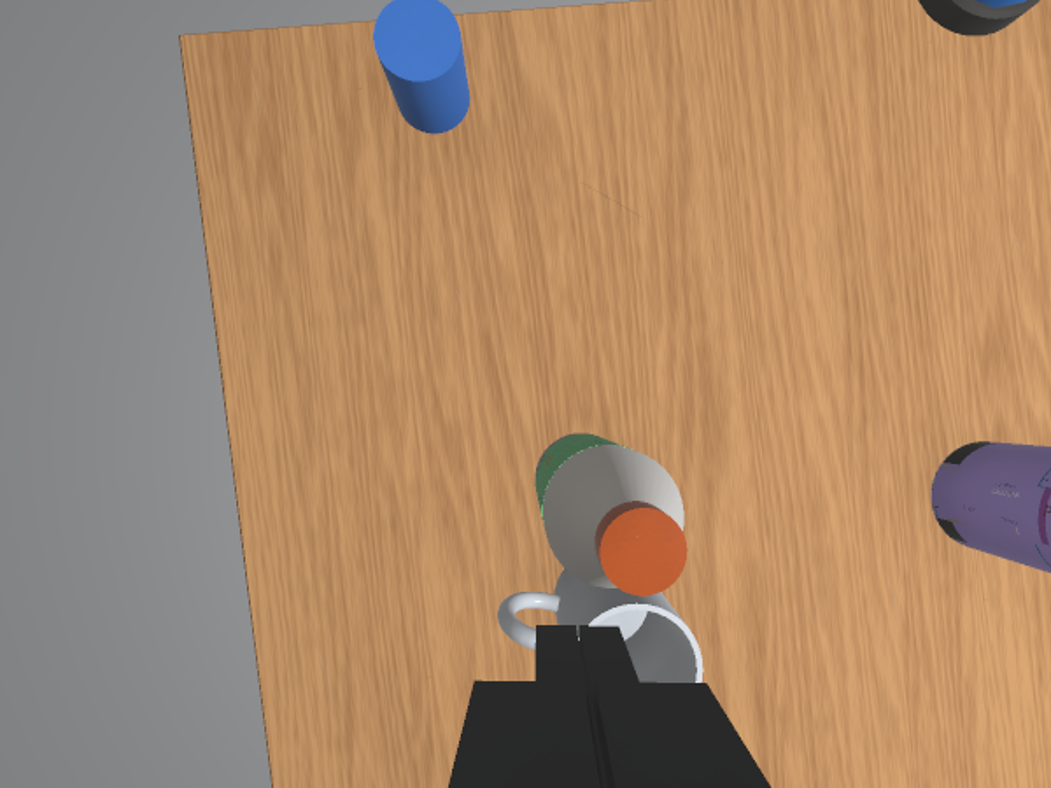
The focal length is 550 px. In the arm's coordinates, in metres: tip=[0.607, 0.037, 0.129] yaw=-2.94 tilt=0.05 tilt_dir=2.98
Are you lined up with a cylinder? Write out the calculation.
Cylinder: pixel (423, 62)
Spot straight below the gripper: (538, 502)
Error right in the image ≈ -0.069 m
Error up in the image ≈ 0.251 m
Image right, in the arm's axes = (cos(yaw), sin(yaw)) = (cos(-2.94), sin(-2.94)) = (-0.980, -0.200)
Image up, in the arm's axes = (-sin(yaw), cos(yaw)) = (0.200, -0.980)
Move = error right * image right + error up * image up = -0.069 * (-0.980, -0.200) + 0.251 * (0.200, -0.980) = (0.118, -0.232) m
Goal = tip + move = (0.607, 0.037) + (0.118, -0.232) = (0.725, -0.195) m
Length of the move = sqrt(0.118^2 + (-0.232)^2) = 0.260 m
Lined up (within 0.02 m)? 0.260 >= 0.02, so no
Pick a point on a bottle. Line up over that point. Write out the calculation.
Bottle: pixel (627, 531)
Spot straight below the gripper: (538, 502)
Error right in the image ≈ 0.022 m
Error up in the image ≈ 0.022 m (measured parallel to the ground, though from here the point appears below the landing spot)
Image right, in the arm's axes = (cos(yaw), sin(yaw)) = (cos(-2.94), sin(-2.94)) = (-0.980, -0.200)
Image up, in the arm's axes = (-sin(yaw), cos(yaw)) = (0.200, -0.980)
Move = error right * image right + error up * image up = 0.022 * (-0.980, -0.200) + 0.022 * (0.200, -0.980) = (-0.017, -0.026) m
Goal = tip + move = (0.607, 0.037) + (-0.017, -0.026) = (0.590, 0.011) m
Length of the move = sqrt((-0.017)^2 + (-0.026)^2) = 0.031 m
Already lined up (within 0.02 m)? 0.031 >= 0.02, so no
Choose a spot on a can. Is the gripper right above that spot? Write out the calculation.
Can: pixel (1029, 506)
Spot straight below the gripper: (538, 502)
Error right in the image ≈ 0.269 m
Error up in the image ≈ 0.011 m
Image right, in the arm's axes = (cos(yaw), sin(yaw)) = (cos(-2.94), sin(-2.94)) = (-0.980, -0.200)
Image up, in the arm's axes = (-sin(yaw), cos(yaw)) = (0.200, -0.980)
Move = error right * image right + error up * image up = 0.269 * (-0.980, -0.200) + 0.011 * (0.200, -0.980) = (-0.261, -0.065) m
Goal = tip + move = (0.607, 0.037) + (-0.261, -0.065) = (0.346, -0.028) m
Length of the move = sqrt((-0.261)^2 + (-0.065)^2) = 0.269 m
Lined up (within 0.02 m)? 0.269 >= 0.02, so no
